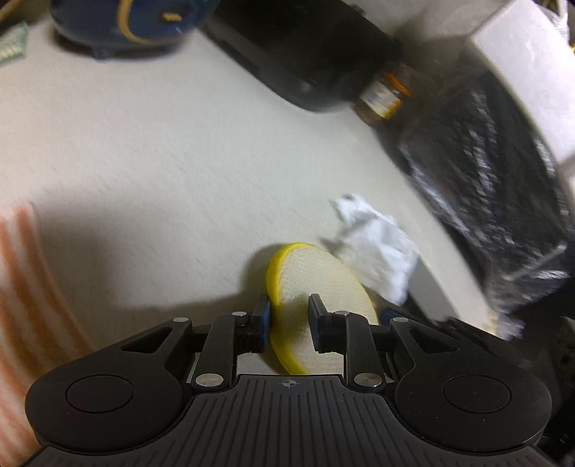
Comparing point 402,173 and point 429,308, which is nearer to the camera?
point 429,308

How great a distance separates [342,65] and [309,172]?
0.167 m

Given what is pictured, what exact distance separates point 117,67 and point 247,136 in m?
0.176

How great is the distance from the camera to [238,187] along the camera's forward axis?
8.80 inches

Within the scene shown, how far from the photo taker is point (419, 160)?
437mm

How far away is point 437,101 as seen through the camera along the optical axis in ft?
1.257

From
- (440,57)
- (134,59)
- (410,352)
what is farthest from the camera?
(440,57)

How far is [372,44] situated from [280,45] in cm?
12.4

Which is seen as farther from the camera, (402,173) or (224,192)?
(402,173)

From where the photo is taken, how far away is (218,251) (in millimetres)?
185

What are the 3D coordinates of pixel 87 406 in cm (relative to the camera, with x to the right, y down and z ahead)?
(-4.7, 4.0, 4.0)

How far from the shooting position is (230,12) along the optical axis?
0.293 meters

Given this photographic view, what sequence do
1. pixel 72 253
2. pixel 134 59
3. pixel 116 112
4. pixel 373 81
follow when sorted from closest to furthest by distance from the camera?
pixel 72 253
pixel 116 112
pixel 134 59
pixel 373 81

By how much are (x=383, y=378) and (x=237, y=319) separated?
60mm

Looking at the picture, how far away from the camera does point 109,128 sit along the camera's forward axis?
17.5 cm

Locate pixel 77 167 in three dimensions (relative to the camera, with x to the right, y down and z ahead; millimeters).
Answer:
(-151, -50, 145)

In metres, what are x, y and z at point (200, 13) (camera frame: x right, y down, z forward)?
(-0.093, -0.239, 0.203)

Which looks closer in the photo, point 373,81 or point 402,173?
point 373,81

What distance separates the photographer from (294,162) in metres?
0.288

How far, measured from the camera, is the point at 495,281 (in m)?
0.428

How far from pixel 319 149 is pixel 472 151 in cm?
28.3

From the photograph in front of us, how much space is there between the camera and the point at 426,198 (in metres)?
0.467

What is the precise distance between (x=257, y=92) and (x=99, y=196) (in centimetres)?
26.1
